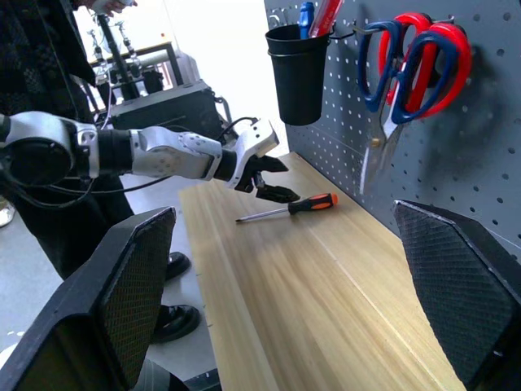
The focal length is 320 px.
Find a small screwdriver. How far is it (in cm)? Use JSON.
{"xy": [324, 201], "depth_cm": 54.6}
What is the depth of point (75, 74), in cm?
63.9
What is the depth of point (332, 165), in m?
0.596
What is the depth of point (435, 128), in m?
0.321
